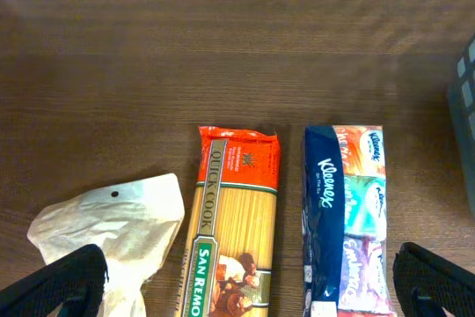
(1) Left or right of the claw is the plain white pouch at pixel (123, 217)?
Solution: left
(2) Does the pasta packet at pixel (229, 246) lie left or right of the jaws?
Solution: left
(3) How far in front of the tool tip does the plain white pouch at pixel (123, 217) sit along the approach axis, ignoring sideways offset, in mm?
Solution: 163 mm
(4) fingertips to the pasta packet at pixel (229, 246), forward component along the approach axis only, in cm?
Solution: 13.1 cm
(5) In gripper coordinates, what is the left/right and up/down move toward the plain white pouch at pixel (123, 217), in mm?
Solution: left 136 mm; down 108 mm
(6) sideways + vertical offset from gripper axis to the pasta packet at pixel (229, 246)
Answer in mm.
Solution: left 26 mm; down 116 mm
